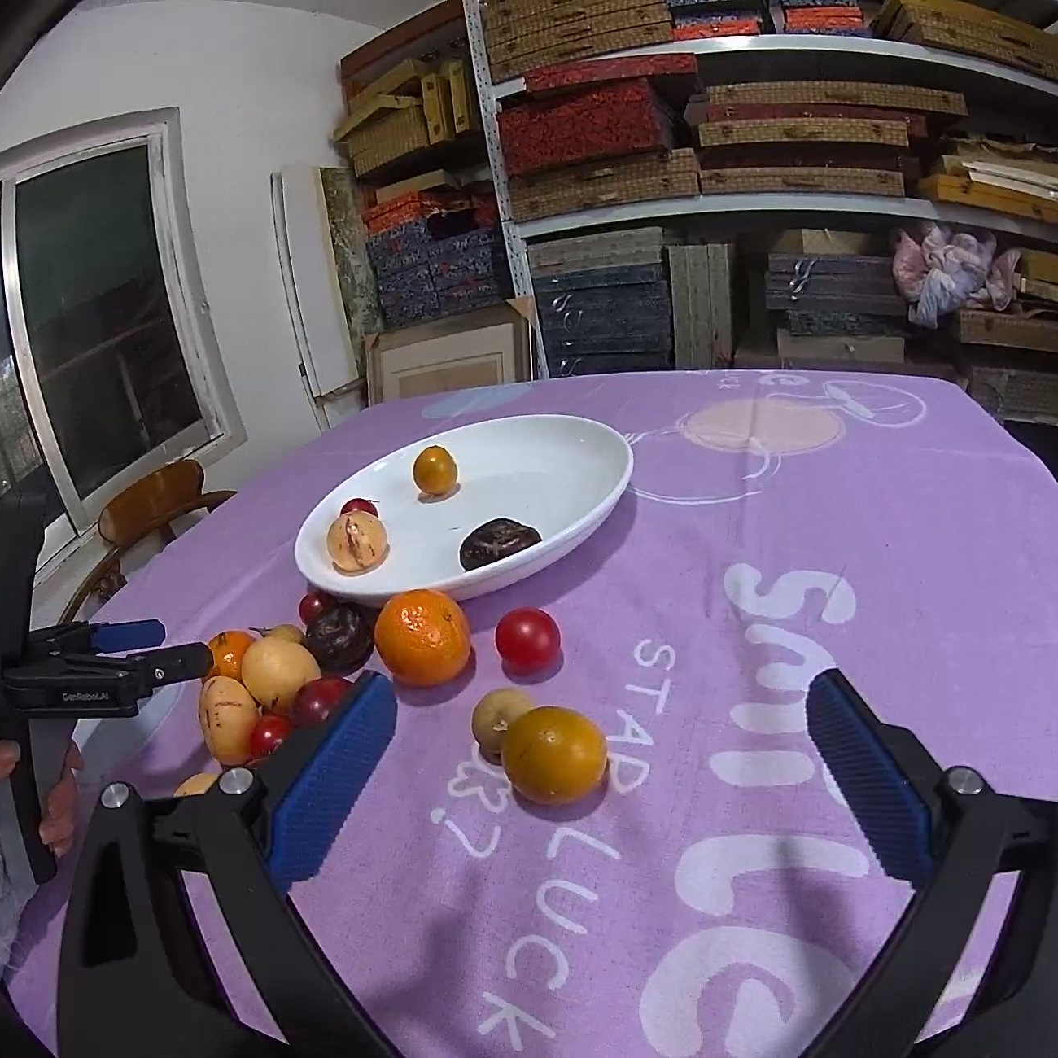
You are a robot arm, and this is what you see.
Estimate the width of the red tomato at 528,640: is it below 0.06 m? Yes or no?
yes
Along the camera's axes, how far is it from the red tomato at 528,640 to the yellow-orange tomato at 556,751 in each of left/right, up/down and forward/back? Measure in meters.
right: 0.018 m, then down: 0.026 m, then back: 0.064 m
